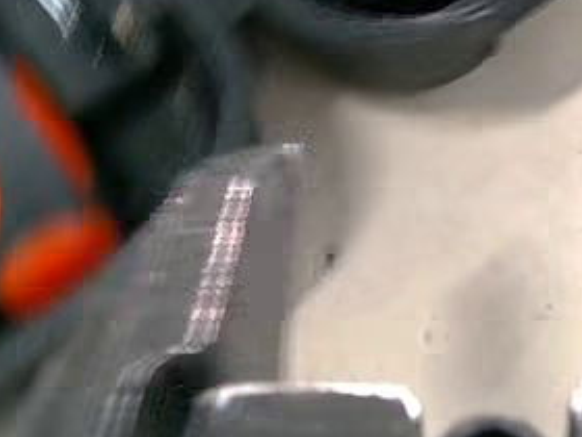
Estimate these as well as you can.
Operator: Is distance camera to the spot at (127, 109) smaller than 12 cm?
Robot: no
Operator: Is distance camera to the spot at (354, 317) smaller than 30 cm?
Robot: yes
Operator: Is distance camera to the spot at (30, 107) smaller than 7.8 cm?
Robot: no
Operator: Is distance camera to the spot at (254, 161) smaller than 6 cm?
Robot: no
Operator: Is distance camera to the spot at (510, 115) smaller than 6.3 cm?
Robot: no
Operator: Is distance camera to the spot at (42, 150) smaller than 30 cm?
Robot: yes
